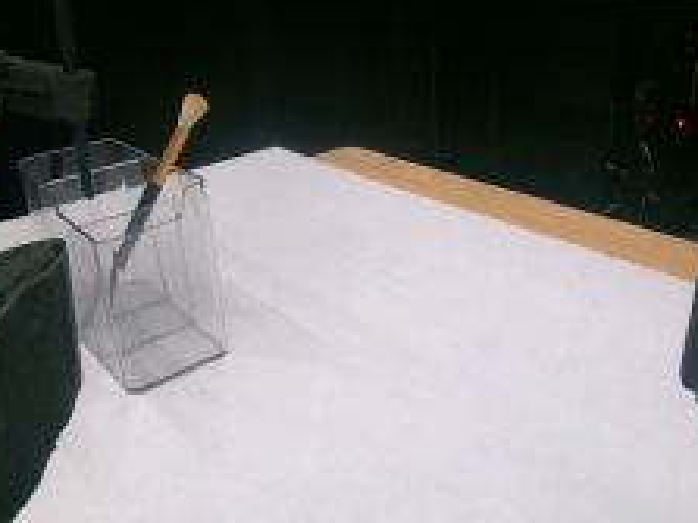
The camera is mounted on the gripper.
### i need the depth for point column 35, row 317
roughly 0.08 m

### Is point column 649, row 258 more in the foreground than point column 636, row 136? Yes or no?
yes

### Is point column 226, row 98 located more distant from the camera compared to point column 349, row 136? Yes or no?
no

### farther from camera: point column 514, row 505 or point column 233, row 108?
point column 233, row 108

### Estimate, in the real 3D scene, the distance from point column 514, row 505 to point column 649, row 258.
roughly 0.28 m

